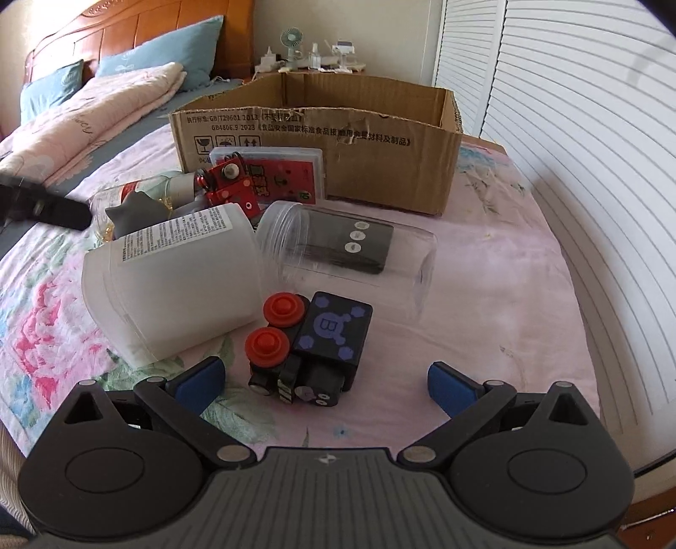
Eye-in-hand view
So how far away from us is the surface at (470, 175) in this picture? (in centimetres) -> 30.5 cm
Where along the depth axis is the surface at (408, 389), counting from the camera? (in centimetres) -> 14.4 cm
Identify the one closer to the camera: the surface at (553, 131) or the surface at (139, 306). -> the surface at (139, 306)
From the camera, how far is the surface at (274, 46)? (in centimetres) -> 114.8 cm
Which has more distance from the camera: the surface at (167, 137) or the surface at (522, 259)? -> the surface at (167, 137)
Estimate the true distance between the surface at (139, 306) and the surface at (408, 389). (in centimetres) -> 12.9 cm
